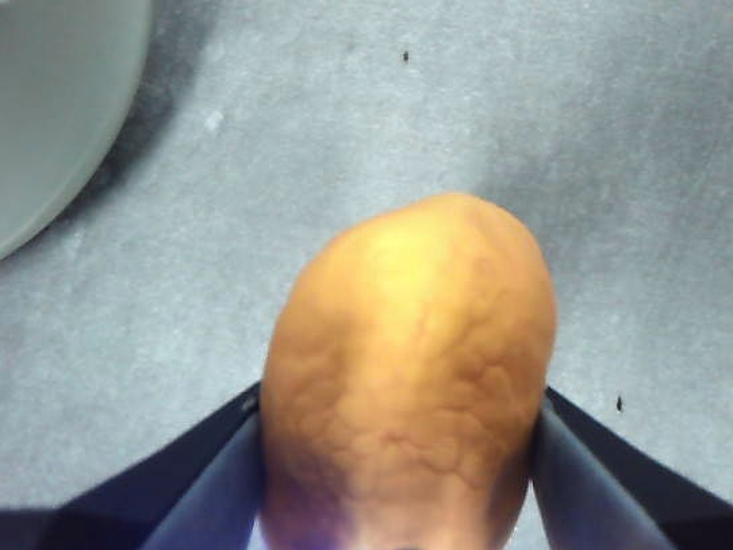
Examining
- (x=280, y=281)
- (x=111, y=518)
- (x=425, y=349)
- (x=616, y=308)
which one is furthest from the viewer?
(x=280, y=281)

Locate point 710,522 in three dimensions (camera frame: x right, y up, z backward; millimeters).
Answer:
(41, -29, -70)

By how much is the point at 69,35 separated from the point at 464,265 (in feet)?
0.567

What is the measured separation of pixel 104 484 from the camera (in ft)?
0.290

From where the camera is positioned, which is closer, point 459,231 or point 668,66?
point 459,231

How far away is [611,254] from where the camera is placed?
0.241 meters

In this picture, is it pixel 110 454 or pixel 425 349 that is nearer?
pixel 425 349

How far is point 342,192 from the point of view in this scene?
0.853 ft

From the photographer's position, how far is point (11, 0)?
0.179 metres

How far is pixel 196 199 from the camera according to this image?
0.270m

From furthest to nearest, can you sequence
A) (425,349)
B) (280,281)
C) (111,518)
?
1. (280,281)
2. (425,349)
3. (111,518)

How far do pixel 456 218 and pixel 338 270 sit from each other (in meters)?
0.023

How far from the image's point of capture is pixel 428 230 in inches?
4.10

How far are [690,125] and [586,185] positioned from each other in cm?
4.7

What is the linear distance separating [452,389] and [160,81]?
0.234 m

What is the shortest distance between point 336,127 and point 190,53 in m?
0.074

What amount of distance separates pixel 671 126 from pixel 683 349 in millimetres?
89

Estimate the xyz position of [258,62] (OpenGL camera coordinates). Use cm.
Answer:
(-4.7, 9.2, -27.0)

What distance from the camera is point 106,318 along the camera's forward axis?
273 millimetres

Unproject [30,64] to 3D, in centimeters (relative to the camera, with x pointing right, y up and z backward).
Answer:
(-10.4, 6.5, -19.6)

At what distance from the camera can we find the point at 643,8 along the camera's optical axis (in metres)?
0.244

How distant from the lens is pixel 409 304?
9.5 cm

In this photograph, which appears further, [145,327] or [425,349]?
[145,327]
